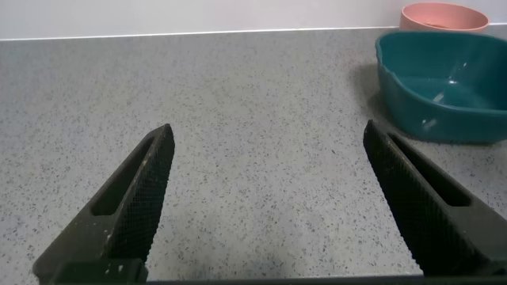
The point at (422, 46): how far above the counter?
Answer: ~57mm
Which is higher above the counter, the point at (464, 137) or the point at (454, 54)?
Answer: the point at (454, 54)
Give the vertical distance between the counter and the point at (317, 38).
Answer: ~0mm
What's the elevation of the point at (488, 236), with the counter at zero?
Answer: ~181mm
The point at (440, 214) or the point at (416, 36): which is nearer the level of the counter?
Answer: the point at (416, 36)
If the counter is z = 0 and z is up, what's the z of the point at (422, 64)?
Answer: ~30mm
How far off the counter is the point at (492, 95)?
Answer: ~18mm
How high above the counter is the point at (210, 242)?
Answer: ~0mm
